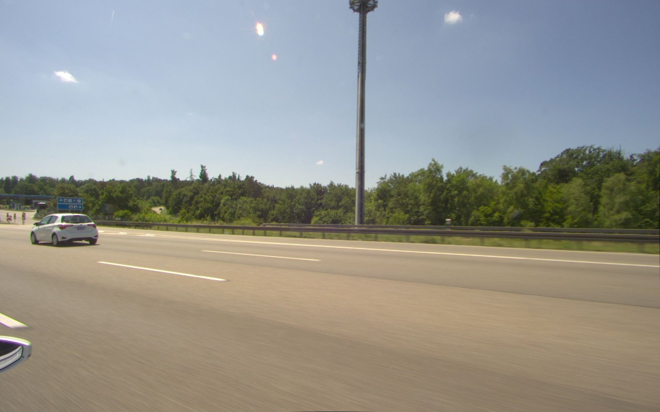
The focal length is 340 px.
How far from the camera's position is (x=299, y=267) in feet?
30.7

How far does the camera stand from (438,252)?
13332mm

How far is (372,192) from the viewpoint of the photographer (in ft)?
193

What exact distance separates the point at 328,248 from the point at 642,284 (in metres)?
9.81

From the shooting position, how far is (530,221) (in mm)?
46977

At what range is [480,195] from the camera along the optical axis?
49276 mm

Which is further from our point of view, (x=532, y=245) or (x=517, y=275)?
(x=532, y=245)

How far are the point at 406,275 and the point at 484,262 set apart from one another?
11.9 feet

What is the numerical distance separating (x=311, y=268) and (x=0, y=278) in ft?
24.0

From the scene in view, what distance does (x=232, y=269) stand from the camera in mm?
9062

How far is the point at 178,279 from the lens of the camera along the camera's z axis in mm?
7701

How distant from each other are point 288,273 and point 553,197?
153 feet

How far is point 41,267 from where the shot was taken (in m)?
9.48

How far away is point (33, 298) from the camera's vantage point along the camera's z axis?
6.00 meters

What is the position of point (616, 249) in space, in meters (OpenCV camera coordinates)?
(12.68, 1.58, 14.96)

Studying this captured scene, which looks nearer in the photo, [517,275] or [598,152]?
[517,275]

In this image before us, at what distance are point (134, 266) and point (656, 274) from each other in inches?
536

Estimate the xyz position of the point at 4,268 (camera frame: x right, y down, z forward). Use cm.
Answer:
(-895, 148, 928)

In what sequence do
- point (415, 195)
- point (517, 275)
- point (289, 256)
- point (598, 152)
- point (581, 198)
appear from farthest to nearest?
1. point (598, 152)
2. point (415, 195)
3. point (581, 198)
4. point (289, 256)
5. point (517, 275)

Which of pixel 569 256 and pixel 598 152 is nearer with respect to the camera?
pixel 569 256

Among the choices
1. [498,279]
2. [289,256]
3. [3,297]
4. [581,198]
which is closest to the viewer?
[3,297]

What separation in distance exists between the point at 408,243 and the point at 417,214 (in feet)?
127

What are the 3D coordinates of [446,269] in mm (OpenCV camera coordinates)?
(3118, 1491, 9118)
